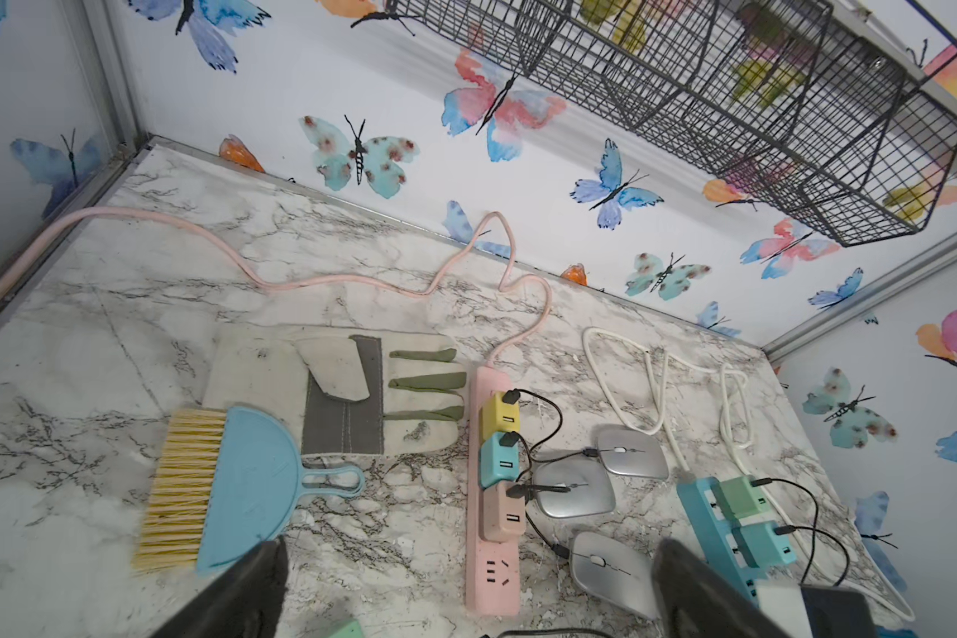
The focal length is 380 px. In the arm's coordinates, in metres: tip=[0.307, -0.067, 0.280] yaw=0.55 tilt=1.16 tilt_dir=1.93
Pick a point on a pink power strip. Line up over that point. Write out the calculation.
Pink power strip: at (492, 580)
Spot straight below the gripper: (324, 618)
Gap right in the picture ~ 0.133 m
Gap up in the picture ~ 0.026 m
Picture right, in the arm's axes = (cos(yaw), sin(yaw)) = (cos(0.55), sin(0.55)) = (0.853, 0.523)
Picture up, in the arm's axes = (-sin(yaw), cos(yaw)) = (-0.523, 0.853)
Move = gap right * picture right + gap up * picture up = 0.133 * (0.853, 0.523) + 0.026 * (-0.523, 0.853) = (0.100, 0.092) m
Target = tip + move = (0.307, -0.067) + (0.100, 0.092) = (0.407, 0.025) m
Distance to move = sqrt(0.100**2 + 0.092**2) = 0.136 m
Already lined up (within 0.02 m)? 0.136 >= 0.02, so no
